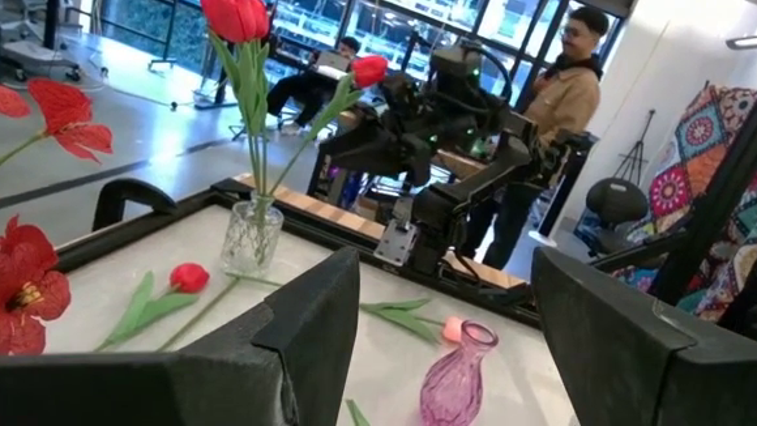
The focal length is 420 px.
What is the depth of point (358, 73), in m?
0.490
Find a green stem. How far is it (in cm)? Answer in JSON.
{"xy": [230, 286], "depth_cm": 50.9}
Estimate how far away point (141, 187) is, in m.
0.571
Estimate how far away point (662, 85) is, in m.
4.224
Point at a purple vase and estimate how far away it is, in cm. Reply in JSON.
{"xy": [450, 391], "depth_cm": 40.0}
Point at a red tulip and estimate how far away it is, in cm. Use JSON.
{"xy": [234, 9], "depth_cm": 39.7}
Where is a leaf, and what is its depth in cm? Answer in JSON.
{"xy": [120, 333], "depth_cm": 38.0}
